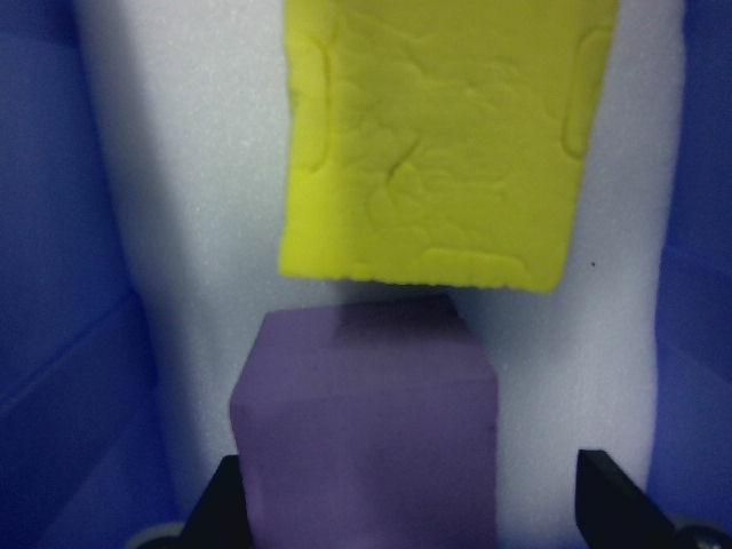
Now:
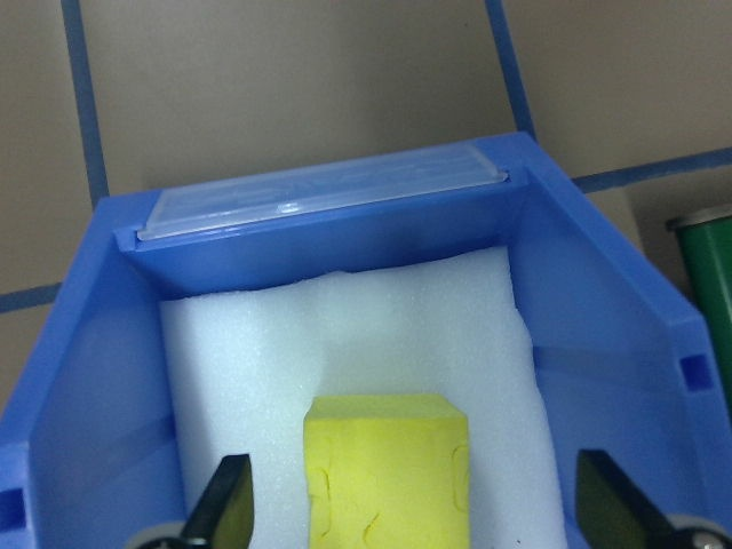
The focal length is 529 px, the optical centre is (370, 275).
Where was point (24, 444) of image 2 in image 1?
out of view
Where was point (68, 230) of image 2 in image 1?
out of view
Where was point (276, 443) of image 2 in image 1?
[246, 79]
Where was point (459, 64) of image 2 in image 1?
out of view
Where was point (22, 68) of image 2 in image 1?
out of view
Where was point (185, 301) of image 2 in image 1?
out of view
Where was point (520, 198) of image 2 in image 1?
out of view
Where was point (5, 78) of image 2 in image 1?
out of view
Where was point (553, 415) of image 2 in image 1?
[696, 82]
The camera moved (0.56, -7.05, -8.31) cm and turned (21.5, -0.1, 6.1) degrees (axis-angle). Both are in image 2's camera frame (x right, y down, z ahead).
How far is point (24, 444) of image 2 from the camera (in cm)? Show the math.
Match in image 1: out of view, so can't triangulate
Estimated depth: about 13.9 cm
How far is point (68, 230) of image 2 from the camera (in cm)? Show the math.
Match in image 1: out of view, so can't triangulate
Estimated depth: about 28.6 cm
